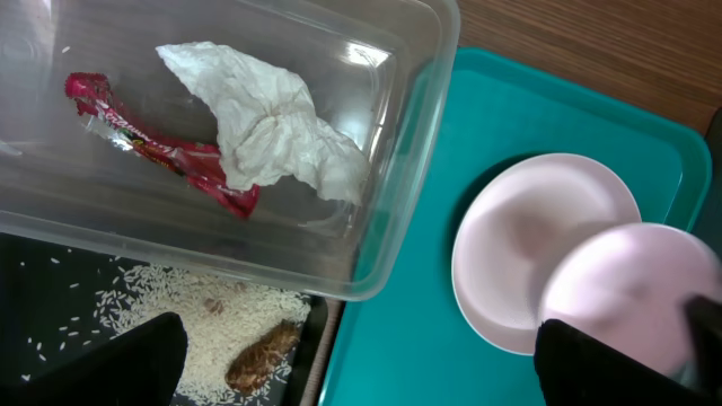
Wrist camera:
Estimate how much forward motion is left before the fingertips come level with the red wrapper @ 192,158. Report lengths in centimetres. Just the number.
17.2
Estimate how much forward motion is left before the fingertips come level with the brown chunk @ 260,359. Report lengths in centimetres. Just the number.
14.3
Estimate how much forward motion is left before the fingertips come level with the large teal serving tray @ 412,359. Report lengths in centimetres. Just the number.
17.5
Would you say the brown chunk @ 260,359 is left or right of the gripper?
left
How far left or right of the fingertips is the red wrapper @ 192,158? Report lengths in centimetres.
left by 11.8
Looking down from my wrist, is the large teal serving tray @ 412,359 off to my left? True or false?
False.
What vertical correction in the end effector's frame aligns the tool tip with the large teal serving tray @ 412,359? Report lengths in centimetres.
down by 21.2
